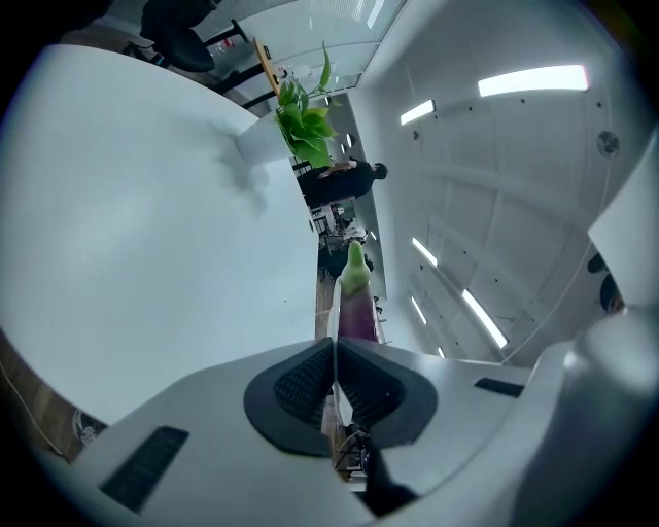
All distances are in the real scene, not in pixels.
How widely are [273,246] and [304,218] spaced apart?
0.40m

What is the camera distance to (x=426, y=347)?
15.520 ft

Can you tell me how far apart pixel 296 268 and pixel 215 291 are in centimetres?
27.5

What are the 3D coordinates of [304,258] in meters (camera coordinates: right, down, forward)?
(-0.092, -0.014, 0.523)

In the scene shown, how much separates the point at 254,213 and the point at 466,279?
4.69 m

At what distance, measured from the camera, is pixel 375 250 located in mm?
5378

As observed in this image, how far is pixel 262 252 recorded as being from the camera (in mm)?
274

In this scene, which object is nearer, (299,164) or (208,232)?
(208,232)

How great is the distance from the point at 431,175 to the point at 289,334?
451.3 centimetres

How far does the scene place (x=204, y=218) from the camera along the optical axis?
15.5cm

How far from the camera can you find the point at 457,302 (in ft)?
11.80

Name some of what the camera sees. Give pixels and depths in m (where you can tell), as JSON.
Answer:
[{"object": "eggplant", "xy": [354, 299], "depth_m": 0.128}, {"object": "plate", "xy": [337, 310]}]

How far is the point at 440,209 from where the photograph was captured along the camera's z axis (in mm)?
3402

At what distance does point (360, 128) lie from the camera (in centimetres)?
329.0

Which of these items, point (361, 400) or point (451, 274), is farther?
point (451, 274)

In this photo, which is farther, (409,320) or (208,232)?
(409,320)

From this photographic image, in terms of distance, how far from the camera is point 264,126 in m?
0.22

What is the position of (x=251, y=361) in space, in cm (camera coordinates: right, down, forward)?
(-4.2, 5.2, 6.9)
